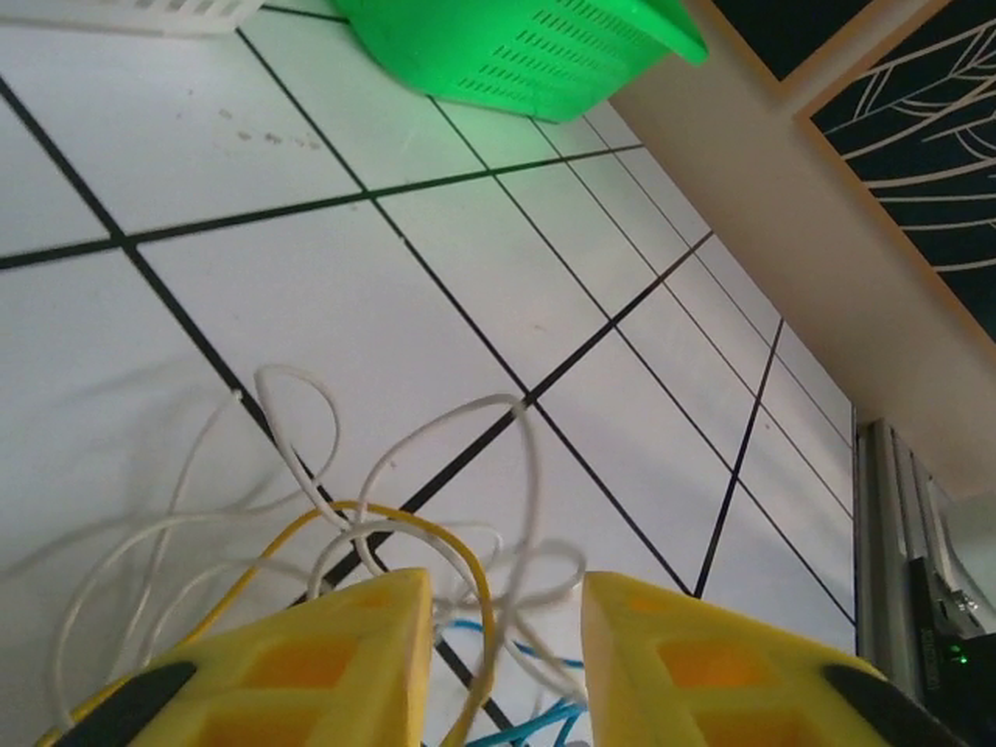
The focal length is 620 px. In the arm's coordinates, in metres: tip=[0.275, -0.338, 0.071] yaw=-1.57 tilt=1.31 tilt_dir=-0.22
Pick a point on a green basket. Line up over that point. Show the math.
Green basket: at (515, 53)
Going straight down, the gripper lands at: (315, 699)
Gap right in the image ≈ 0.013 m
Gap up in the image ≈ 0.278 m
Image right, in the arm's axes = (cos(yaw), sin(yaw)) = (cos(-1.57), sin(-1.57)) = (0.001, -1.000)
Image up, in the arm's axes = (-sin(yaw), cos(yaw)) = (1.000, 0.001)
Move = gap right * image right + gap up * image up = 0.013 * (0.001, -1.000) + 0.278 * (1.000, 0.001) = (0.278, -0.013) m
New position = tip + move = (0.275, -0.338) + (0.278, -0.013) = (0.553, -0.351) m
Length of the move = sqrt(0.278^2 + (-0.013)^2) = 0.278 m
Lined up before the move (within 0.02 m)? 0.278 >= 0.02, so no
